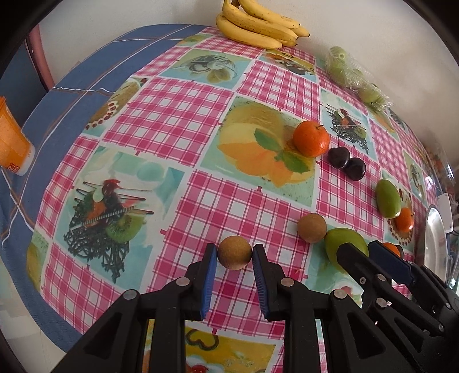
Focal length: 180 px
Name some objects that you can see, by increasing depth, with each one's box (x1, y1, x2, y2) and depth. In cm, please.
- orange tangerine: [293, 121, 330, 157]; 15.4 cm
- dark purple grape: [344, 158, 366, 181]; 16.6 cm
- dark purple grape: [328, 147, 350, 169]; 16.7 cm
- green fruit in plastic bag: [328, 58, 347, 86]; 23.1 cm

